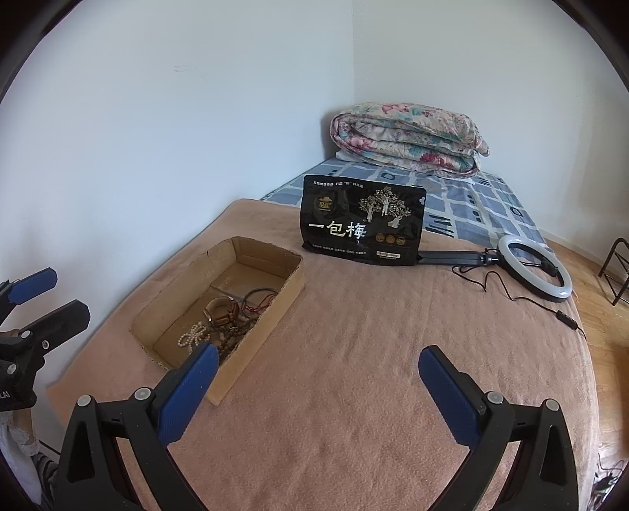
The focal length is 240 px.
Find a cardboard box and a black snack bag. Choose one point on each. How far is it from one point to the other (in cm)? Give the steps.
Cardboard box: pixel (241, 265), depth ~ 45.8 cm
Black snack bag: pixel (361, 220), depth ~ 44.6 cm
Offset in the image plane ~ 24.7 cm
Depth offset = 45.8 - 44.6 = 1.2 cm
Total distance = sqrt(offset in the image plane**2 + depth offset**2) = sqrt(24.7**2 + 1.2**2) = 24.7 cm
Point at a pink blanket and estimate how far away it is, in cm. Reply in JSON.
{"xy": [330, 419], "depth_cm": 24.4}
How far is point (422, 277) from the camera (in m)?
0.426
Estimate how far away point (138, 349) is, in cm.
31.1
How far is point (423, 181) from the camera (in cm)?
88.2
